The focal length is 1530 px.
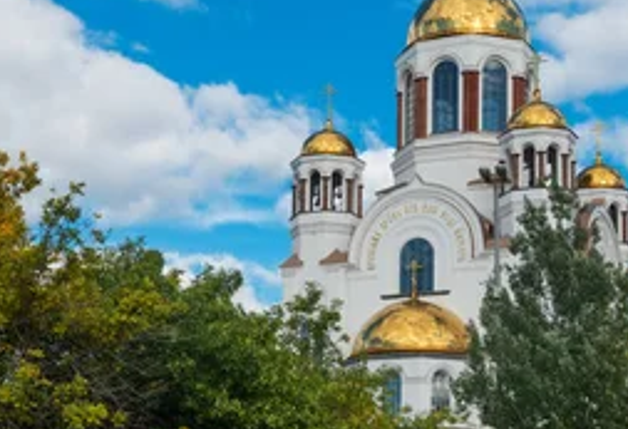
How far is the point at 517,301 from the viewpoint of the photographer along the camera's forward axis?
27.5 metres

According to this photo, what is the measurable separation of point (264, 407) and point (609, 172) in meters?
42.6

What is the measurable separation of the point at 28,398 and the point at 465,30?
4184 centimetres

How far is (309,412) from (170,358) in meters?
2.25

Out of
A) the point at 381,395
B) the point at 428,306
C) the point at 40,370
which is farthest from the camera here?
the point at 428,306

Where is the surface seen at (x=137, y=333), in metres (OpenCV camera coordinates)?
(-2.31, 1.56, 19.89)

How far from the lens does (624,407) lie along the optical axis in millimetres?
25778

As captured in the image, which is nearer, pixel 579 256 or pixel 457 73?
pixel 579 256

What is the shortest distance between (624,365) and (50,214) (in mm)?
10904

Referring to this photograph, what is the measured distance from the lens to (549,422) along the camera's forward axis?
25.9 m

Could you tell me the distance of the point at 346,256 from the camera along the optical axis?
186 feet

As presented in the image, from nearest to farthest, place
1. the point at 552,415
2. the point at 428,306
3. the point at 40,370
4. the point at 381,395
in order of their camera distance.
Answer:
the point at 40,370 < the point at 552,415 < the point at 381,395 < the point at 428,306

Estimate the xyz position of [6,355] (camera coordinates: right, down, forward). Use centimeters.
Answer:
(-389, 179, 1910)

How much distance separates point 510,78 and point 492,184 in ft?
17.1

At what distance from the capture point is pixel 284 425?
2045 cm

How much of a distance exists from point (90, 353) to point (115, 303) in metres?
0.72

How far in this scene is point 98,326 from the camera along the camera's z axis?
1899 centimetres

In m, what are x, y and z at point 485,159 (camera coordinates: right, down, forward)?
(6.34, -2.02, 57.22)

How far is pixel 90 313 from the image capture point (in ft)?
61.9

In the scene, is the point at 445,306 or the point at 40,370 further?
the point at 445,306

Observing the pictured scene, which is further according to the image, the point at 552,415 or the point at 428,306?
the point at 428,306

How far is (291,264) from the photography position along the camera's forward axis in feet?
189

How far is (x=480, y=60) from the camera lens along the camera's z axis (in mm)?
57848
